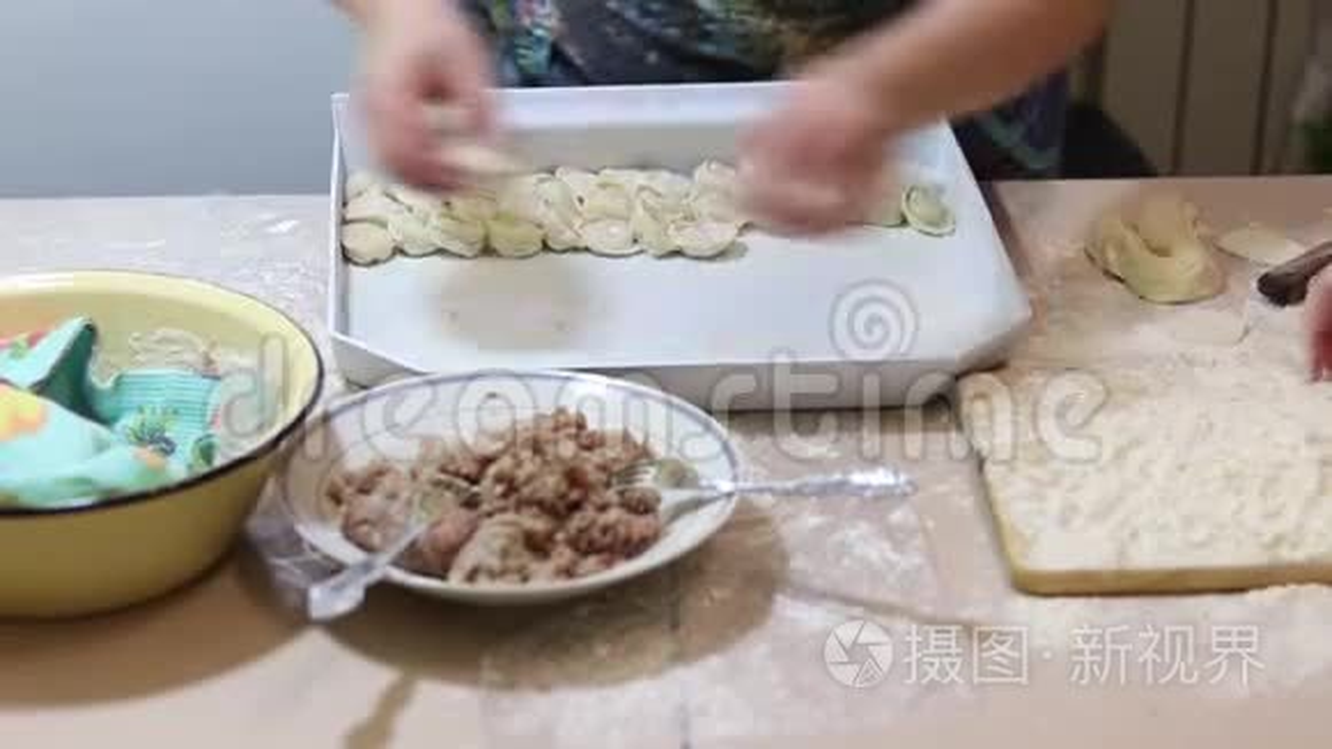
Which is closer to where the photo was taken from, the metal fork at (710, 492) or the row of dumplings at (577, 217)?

metal fork

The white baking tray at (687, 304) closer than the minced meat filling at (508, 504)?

nope

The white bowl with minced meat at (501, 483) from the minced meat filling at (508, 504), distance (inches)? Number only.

0.6

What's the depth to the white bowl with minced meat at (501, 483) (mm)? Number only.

1523

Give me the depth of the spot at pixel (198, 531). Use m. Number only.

1.496

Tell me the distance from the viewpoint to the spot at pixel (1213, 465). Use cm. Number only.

160.2

